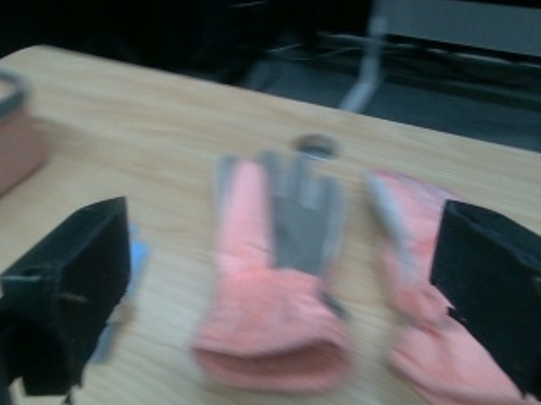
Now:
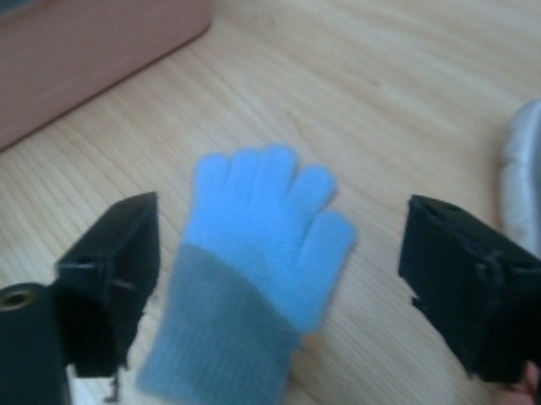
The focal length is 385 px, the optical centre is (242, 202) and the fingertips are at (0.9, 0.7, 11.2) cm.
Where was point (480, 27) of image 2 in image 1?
[210, 125]
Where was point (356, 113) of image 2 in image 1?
[146, 187]
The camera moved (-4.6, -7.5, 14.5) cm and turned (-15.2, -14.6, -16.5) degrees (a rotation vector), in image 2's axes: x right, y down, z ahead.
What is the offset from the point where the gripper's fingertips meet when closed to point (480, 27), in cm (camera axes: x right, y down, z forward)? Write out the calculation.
Match in image 1: (210, 125)
Lens distortion: small
Corrected for the turn = (210, 125) rotated by (15.2, 14.6, 16.5) degrees = (352, 16)
Disparity in x = 352 − 480 = -128 px
Pixels from centre = 352 − 242 = 110 px
Depth = (focal length × move right − pixels from centre × move ahead) ÷ disparity = (385 × (-4.6) − 110 × 14.5) ÷ (-128) = (-1771 − 1595) ÷ (-128) = -3366 ÷ (-128) = 26.3 cm
Right of the camera ≈ 16.4 cm
Down from the camera ≈ -12.1 cm
From the fingertips = (right, down, depth) − fingertips = (16.4, -12.1, 26.3) − (0.9, 0.7, 11.2) = (15.5, -12.8, 15.1) cm
Between the fingers? no
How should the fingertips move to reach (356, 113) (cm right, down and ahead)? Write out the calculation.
Match in image 1: (146, 187)
Lens distortion: small
Corrected for the turn = (146, 187) rotated by (15.2, 14.6, 16.5) degrees = (266, 70)
Disparity in x = 266 − 356 = -90 px
Pixels from centre = 266 − 242 = 24 px
Depth = (focal length × move right − pixels from centre × move ahead) ÷ disparity = (385 × (-4.6) − 24 × 14.5) ÷ (-90) = (-1771 − 348) ÷ (-90) = -2119 ÷ (-90) = 23.5 cm
Right of the camera = (x − centre x) × depth ÷ focal length = (356 − 242) × 23.5 ÷ 385 = 7.0 cm
Down from the camera = (y − centre y) × depth ÷ focal length = (113 − 202) × 23.5 ÷ 385 = -5.4 cm
From the fingertips = (right, down, depth) − fingertips = (7.0, -5.4, 23.5) − (0.9, 0.7, 11.2) = (6.1, -6.1, 12.3) cm
Between the fingers? no
